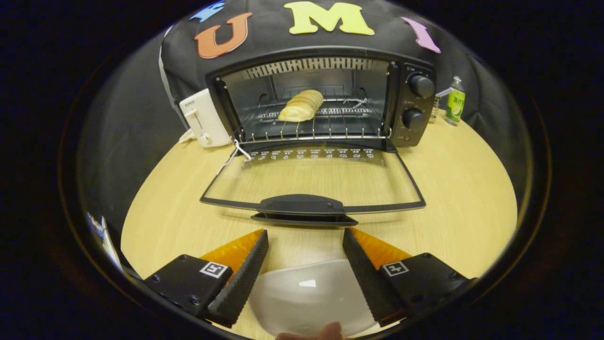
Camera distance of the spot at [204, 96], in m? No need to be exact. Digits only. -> 0.21
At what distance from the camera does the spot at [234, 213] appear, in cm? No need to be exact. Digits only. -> 18
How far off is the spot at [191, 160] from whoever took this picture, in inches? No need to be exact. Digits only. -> 12
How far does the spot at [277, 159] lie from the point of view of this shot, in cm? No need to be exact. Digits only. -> 25
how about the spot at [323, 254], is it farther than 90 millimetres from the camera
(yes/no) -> yes
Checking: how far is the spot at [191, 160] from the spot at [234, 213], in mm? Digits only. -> 253
